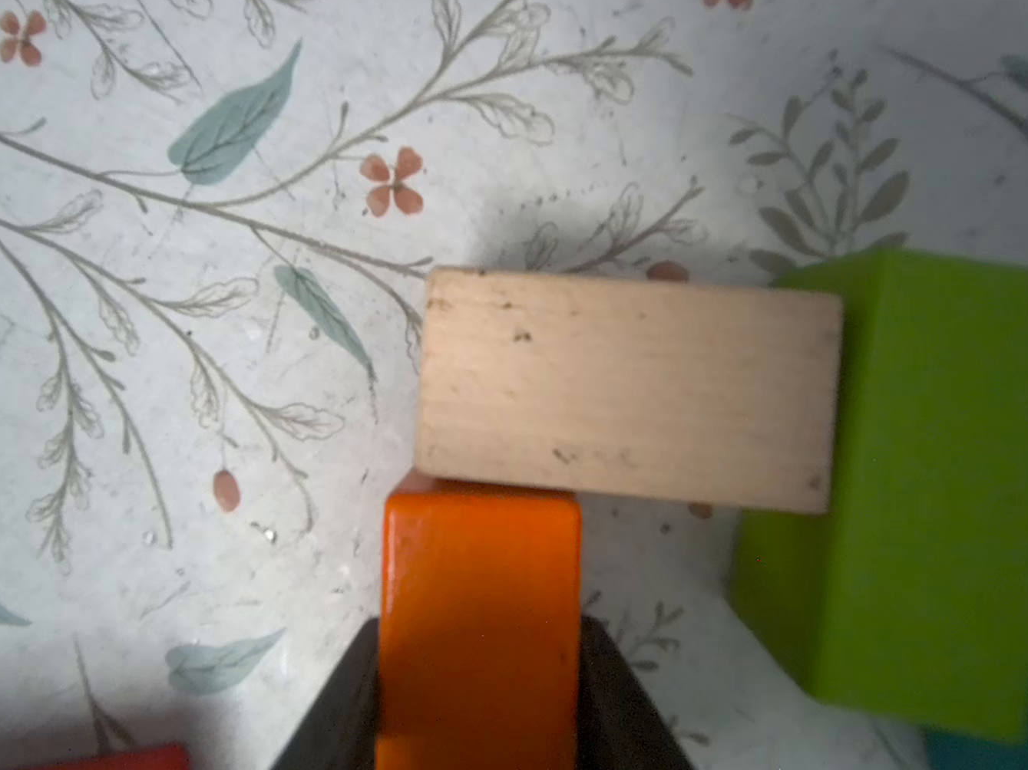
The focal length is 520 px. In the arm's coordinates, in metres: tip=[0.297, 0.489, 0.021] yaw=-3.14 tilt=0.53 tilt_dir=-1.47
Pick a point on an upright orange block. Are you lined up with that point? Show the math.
Upright orange block: pixel (480, 623)
Spot straight below the gripper: (489, 650)
Gap right in the picture ≈ 0.000 m
Gap up in the picture ≈ 0.013 m
Picture right, in the arm's axes = (cos(yaw), sin(yaw)) = (cos(-3.14), sin(-3.14)) = (-1.000, -0.002)
Picture up, in the arm's axes = (-sin(yaw), cos(yaw)) = (0.002, -1.000)
Move = gap right × picture right + gap up × picture up = 0.000 × (-1.000, -0.002) + 0.013 × (0.002, -1.000) = (0.000, -0.013) m
Goal = tip + move = (0.297, 0.489) + (0.000, -0.013) = (0.297, 0.476) m
Length of the move = √(0.000² + (-0.013)²) = 0.013 m
Lined up (within 0.02 m)? 0.013 < 0.02, so yes
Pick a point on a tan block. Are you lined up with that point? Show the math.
Tan block: pixel (626, 386)
Spot straight below the gripper: (489, 650)
Gap right in the picture ≈ 0.021 m
Gap up in the picture ≈ 0.046 m
Picture right, in the arm's axes = (cos(yaw), sin(yaw)) = (cos(-3.14), sin(-3.14)) = (-1.000, -0.002)
Picture up, in the arm's axes = (-sin(yaw), cos(yaw)) = (0.002, -1.000)
Move = gap right × picture right + gap up × picture up = 0.021 × (-1.000, -0.002) + 0.046 × (0.002, -1.000) = (-0.021, -0.046) m
Goal = tip + move = (0.297, 0.489) + (-0.021, -0.046) = (0.276, 0.443) m
Length of the move = √((-0.021)² + (-0.046)²) = 0.051 m
Lined up (within 0.02 m)? 0.051 ≥ 0.02, so no
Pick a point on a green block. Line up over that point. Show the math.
Green block: pixel (913, 485)
Spot straight below the gripper: (489, 650)
Gap right in the picture ≈ 0.060 m
Gap up in the picture ≈ 0.033 m
Picture right, in the arm's axes = (cos(yaw), sin(yaw)) = (cos(-3.14), sin(-3.14)) = (-1.000, -0.002)
Picture up, in the arm's axes = (-sin(yaw), cos(yaw)) = (0.002, -1.000)
Move = gap right × picture right + gap up × picture up = 0.060 × (-1.000, -0.002) + 0.033 × (0.002, -1.000) = (-0.060, -0.033) m
Goal = tip + move = (0.297, 0.489) + (-0.060, -0.033) = (0.237, 0.456) m
Length of the move = √((-0.060)² + (-0.033)²) = 0.068 m
Lined up before moving (within 0.02 m)? 0.068 ≥ 0.02, so no
